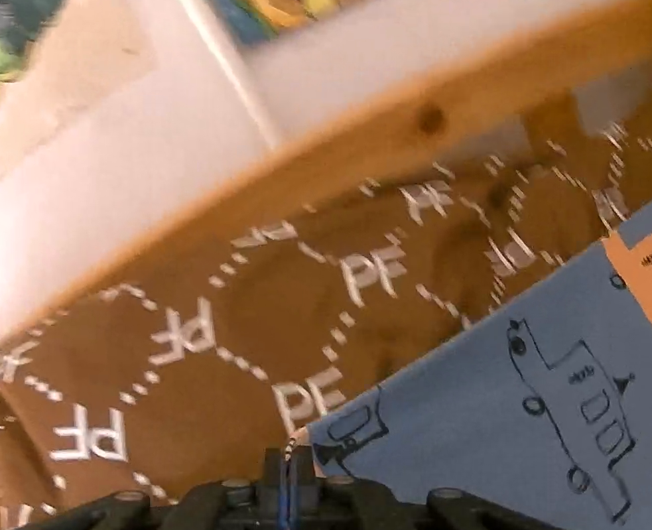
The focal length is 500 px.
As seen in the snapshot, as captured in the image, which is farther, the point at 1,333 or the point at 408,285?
the point at 1,333

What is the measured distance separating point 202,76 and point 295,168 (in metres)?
0.11

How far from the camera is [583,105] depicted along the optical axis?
1.275 feet

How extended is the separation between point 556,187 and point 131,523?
368 mm

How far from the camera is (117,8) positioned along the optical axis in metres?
0.31

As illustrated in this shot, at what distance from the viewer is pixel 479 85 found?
1.180 ft

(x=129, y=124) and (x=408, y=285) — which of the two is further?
(x=129, y=124)

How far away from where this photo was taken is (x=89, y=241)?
0.39 m

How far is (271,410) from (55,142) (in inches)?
10.85

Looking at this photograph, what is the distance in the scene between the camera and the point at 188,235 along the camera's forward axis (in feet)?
1.14

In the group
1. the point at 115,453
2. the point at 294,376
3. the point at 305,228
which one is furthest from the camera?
the point at 305,228

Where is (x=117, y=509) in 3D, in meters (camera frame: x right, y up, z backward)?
(-0.039, -0.045, -0.079)

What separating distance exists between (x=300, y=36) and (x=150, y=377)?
0.28 meters

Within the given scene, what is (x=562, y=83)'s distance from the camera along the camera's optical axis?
376 mm

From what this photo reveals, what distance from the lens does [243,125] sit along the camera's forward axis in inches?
15.26

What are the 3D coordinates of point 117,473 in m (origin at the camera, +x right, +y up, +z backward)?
(-0.104, -0.103, -0.215)

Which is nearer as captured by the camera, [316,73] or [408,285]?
[408,285]

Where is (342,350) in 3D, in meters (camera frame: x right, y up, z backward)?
(0.010, -0.048, -0.274)

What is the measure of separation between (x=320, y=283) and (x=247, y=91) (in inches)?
7.15

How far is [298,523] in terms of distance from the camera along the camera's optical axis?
9.4 cm

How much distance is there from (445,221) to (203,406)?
0.20 meters

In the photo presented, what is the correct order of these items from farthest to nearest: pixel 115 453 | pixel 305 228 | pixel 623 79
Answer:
pixel 623 79, pixel 305 228, pixel 115 453

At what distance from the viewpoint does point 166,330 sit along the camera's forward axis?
0.28 metres
